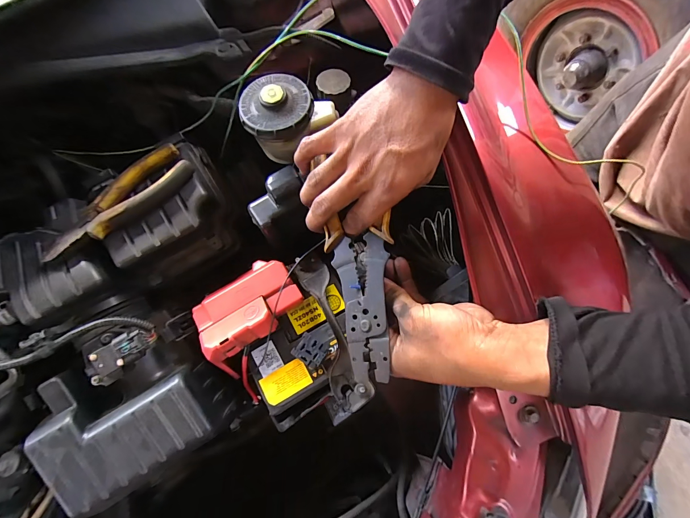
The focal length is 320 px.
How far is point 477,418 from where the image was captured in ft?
0.963

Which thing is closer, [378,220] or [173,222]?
[378,220]

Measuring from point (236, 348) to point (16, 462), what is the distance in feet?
0.846

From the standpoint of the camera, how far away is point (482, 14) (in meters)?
0.220

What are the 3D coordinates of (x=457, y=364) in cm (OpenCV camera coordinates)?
(8.3, 7.8, 23.8)

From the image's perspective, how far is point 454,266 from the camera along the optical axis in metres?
0.411

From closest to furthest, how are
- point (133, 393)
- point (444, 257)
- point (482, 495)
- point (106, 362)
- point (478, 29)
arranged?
1. point (478, 29)
2. point (482, 495)
3. point (106, 362)
4. point (133, 393)
5. point (444, 257)

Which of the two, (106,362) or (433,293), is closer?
(106,362)

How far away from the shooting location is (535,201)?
30.6cm

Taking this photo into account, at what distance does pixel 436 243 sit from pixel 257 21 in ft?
1.183

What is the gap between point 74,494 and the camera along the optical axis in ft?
1.023

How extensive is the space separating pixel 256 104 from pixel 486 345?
29.2 centimetres

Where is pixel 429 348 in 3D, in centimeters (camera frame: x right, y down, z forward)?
(6.5, 6.8, 24.6)

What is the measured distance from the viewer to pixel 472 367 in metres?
0.234

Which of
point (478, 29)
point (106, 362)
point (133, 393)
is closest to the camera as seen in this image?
point (478, 29)

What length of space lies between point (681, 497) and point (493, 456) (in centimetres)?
112.9

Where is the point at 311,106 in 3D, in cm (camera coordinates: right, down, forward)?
(-3.3, -14.7, 31.2)

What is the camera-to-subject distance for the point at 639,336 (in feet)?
0.723

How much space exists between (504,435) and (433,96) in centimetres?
29.2

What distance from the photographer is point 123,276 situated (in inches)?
13.14

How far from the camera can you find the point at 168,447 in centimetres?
32.3

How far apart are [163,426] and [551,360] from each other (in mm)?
353

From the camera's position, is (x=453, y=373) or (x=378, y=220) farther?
(x=378, y=220)
